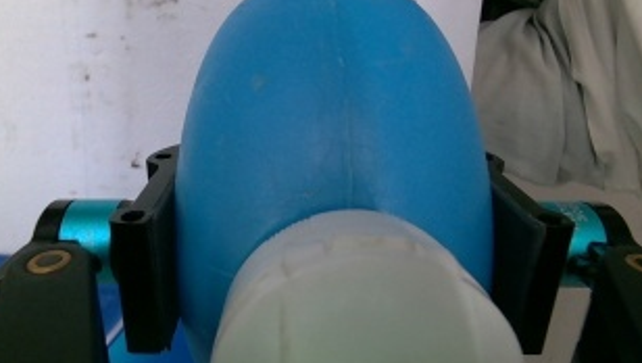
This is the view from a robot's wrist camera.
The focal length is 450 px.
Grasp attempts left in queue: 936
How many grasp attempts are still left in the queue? There are 936 grasp attempts left in the queue.
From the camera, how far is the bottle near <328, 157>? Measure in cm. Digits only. 8.0
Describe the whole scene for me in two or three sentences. A gripper with black jaws and teal parts is holding a rounded blue plastic object with a whitish, cap-like piece at the near end. Behind it is a pale surface with dark specks on the left, and some grey-beige fabric at the upper right.
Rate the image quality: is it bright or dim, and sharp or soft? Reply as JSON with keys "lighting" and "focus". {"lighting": "dim", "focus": "soft"}
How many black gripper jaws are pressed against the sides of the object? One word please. Two
